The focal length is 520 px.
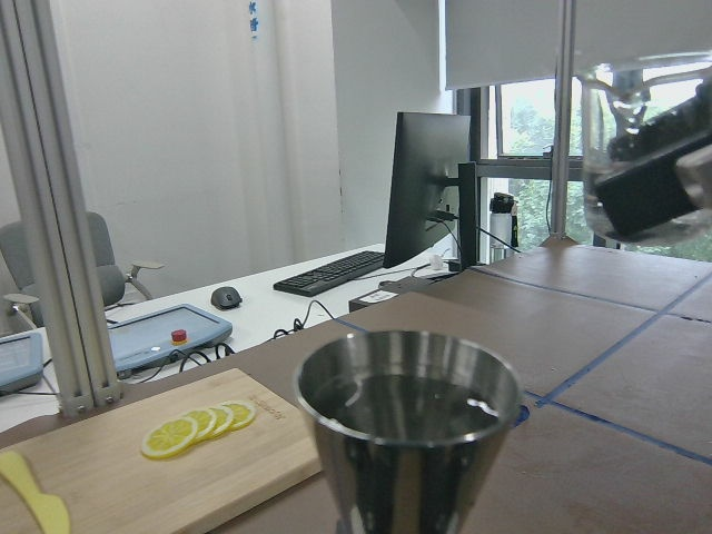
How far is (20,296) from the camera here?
6.177ft

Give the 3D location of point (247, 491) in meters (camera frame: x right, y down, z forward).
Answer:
(-0.097, 0.196, 0.458)

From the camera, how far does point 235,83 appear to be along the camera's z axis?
275.7cm

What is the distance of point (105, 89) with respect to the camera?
2.334 metres

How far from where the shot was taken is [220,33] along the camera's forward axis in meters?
2.673

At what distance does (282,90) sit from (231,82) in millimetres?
346

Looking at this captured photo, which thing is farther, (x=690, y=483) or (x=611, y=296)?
(x=611, y=296)

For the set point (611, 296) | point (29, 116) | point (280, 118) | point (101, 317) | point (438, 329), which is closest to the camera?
point (29, 116)

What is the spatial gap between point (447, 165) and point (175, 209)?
180.8cm

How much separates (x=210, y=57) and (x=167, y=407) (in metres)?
2.463

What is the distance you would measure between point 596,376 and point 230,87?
256.3 cm

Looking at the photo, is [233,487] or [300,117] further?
[300,117]

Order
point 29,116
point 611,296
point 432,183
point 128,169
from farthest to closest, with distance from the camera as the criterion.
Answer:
1. point 128,169
2. point 432,183
3. point 611,296
4. point 29,116

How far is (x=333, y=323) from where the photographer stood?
89.1 centimetres

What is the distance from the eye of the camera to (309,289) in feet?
4.485

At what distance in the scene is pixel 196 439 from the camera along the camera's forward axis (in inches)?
20.68

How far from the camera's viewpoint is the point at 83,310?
600mm

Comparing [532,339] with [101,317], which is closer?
[101,317]

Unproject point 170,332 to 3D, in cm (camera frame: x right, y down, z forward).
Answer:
(-38.7, 12.9, 107.6)

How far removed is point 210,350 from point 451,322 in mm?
487

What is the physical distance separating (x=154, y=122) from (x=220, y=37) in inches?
23.21

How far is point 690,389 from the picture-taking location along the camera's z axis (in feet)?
2.063

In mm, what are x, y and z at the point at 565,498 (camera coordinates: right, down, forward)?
(185, 203, 458)
